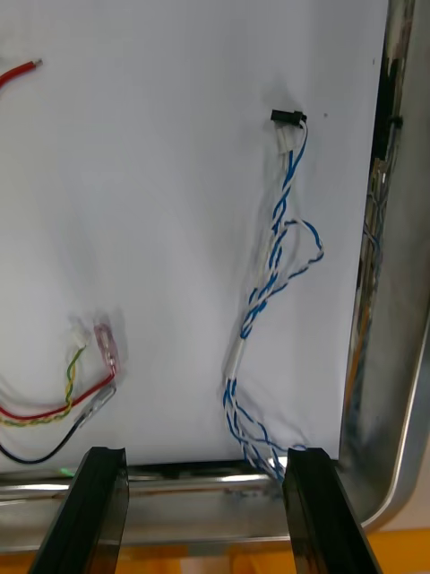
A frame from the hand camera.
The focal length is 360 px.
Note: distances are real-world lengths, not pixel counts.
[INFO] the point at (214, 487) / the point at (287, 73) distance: 17.9 cm
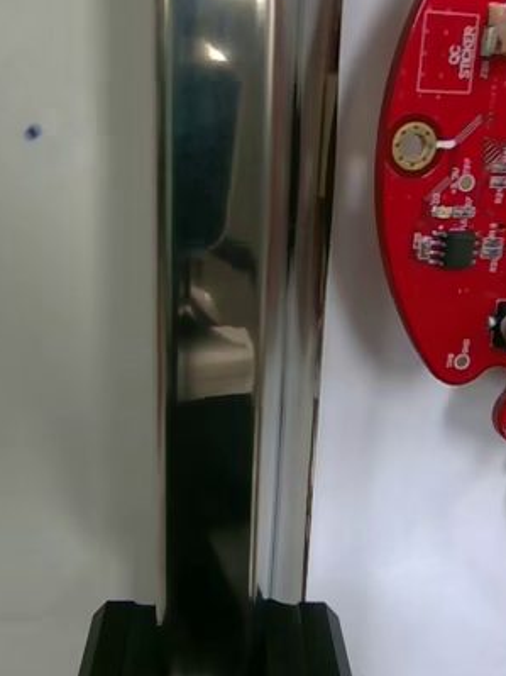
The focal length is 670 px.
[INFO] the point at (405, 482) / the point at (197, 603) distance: 5.8 cm
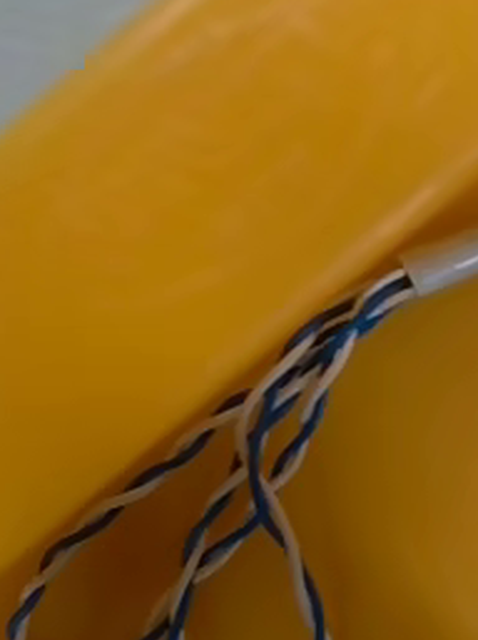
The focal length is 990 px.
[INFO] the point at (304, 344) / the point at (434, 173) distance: 2.3 cm
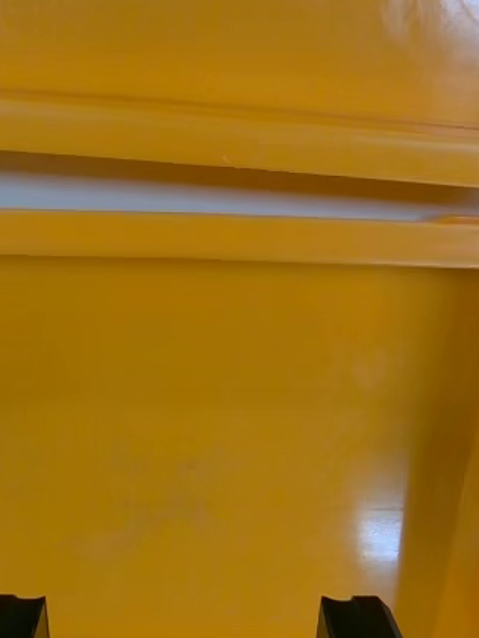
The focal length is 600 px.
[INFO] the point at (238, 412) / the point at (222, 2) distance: 17.5 cm
